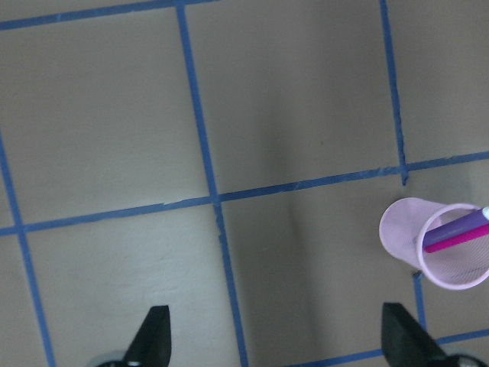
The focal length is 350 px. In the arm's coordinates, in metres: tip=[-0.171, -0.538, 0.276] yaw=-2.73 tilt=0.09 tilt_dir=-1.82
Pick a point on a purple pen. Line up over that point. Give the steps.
Purple pen: pixel (476, 219)
Spot straight below the gripper: (245, 221)
Gap right in the image ~ 0.223 m
Gap up in the image ~ 0.012 m
Image right, in the arm's axes = (cos(yaw), sin(yaw)) = (cos(-2.73), sin(-2.73)) = (-0.916, -0.400)
Image up, in the arm's axes = (-sin(yaw), cos(yaw)) = (0.400, -0.916)
Move = gap right * image right + gap up * image up = 0.223 * (-0.916, -0.400) + 0.012 * (0.400, -0.916) = (-0.199, -0.100) m
Target = tip + move = (-0.171, -0.538) + (-0.199, -0.100) = (-0.370, -0.638) m
Distance to move = sqrt((-0.199)**2 + (-0.100)**2) = 0.223 m
Already lined up (within 0.02 m)? 0.223 >= 0.02, so no
